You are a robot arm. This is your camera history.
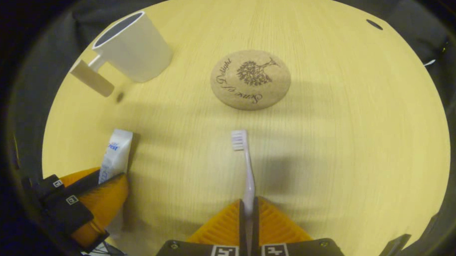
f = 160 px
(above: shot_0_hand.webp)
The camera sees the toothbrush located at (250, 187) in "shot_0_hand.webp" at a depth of 150 millimetres.
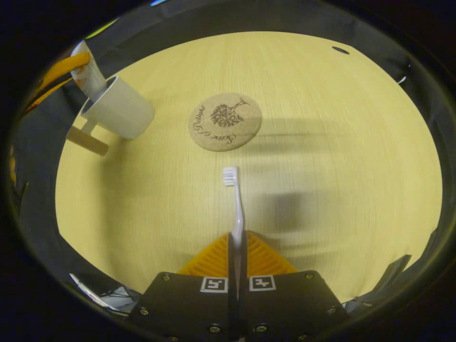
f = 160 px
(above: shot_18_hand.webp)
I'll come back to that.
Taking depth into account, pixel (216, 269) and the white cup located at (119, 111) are 237 millimetres apart.
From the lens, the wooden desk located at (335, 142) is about 154 millimetres away.
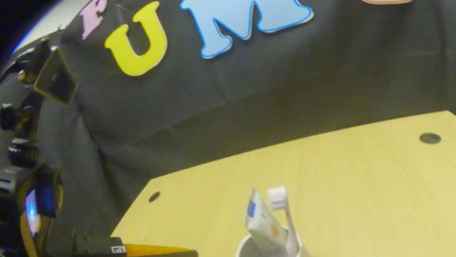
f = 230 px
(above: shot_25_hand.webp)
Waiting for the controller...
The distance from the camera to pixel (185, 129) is 839 millimetres.
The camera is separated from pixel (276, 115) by 665 millimetres.
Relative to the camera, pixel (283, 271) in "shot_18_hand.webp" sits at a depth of 75 millimetres.
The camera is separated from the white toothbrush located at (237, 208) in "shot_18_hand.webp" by 159 millimetres.
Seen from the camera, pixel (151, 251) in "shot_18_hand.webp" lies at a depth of 171 millimetres.
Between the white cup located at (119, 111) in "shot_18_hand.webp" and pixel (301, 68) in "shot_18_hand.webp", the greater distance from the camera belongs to pixel (301, 68) in "shot_18_hand.webp".
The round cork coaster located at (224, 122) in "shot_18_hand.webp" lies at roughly 188 millimetres from the camera.
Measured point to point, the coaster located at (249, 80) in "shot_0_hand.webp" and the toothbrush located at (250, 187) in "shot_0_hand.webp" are 138 millimetres apart.
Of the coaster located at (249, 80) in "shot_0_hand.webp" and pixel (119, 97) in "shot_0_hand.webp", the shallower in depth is the coaster located at (249, 80) in "shot_0_hand.webp".
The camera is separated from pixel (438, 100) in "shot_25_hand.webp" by 412 millimetres.
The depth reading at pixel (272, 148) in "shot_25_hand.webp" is 677 millimetres.
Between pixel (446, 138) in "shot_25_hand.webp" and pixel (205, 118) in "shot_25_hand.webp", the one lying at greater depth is pixel (205, 118) in "shot_25_hand.webp".
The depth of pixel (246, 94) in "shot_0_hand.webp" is 178 millimetres.
